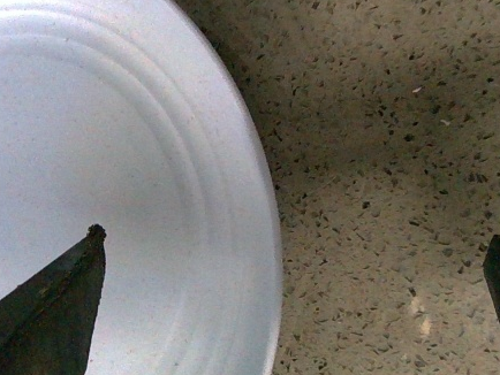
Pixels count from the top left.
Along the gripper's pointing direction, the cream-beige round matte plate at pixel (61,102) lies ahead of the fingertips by 76 millimeters.
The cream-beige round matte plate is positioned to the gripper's left.
